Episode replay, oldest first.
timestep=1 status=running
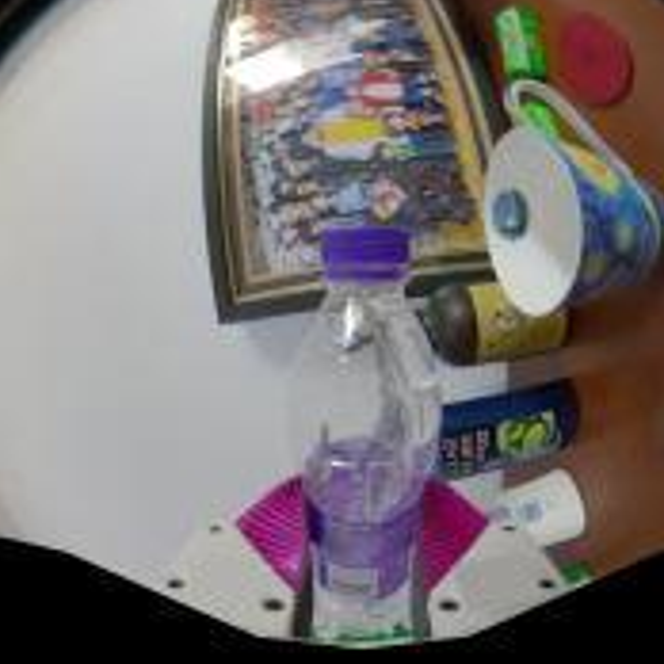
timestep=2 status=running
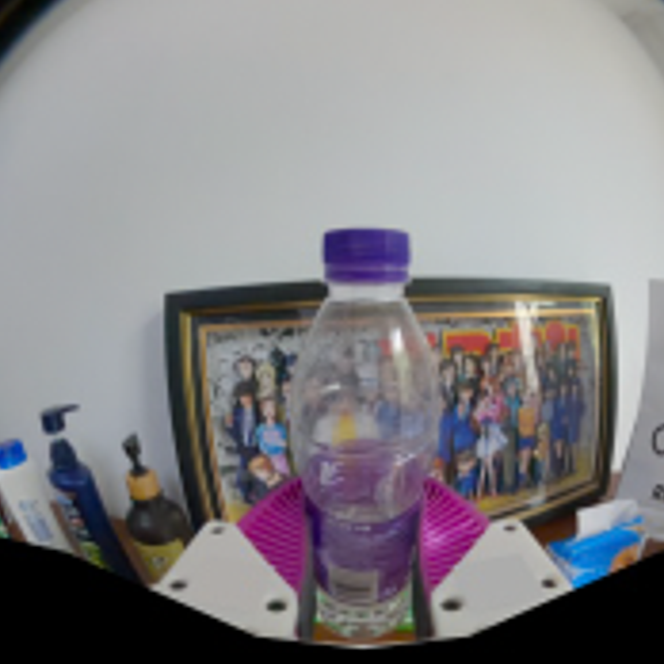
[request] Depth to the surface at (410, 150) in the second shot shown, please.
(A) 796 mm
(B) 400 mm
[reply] B
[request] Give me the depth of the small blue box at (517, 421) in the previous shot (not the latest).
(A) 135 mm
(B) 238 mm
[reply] B
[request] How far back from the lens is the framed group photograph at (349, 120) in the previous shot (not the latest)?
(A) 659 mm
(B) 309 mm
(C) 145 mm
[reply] B
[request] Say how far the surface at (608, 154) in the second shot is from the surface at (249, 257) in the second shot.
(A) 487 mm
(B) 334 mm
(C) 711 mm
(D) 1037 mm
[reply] C
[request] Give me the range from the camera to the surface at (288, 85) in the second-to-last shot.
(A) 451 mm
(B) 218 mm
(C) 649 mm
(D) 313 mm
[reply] D
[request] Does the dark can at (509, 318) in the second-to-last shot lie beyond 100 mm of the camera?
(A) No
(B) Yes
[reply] B
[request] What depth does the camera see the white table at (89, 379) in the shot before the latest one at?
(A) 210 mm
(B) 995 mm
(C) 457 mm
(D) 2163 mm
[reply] C
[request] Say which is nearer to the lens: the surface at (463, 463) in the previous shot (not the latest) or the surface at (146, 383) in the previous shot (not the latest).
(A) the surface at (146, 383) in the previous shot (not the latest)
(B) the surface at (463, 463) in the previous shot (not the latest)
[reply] B
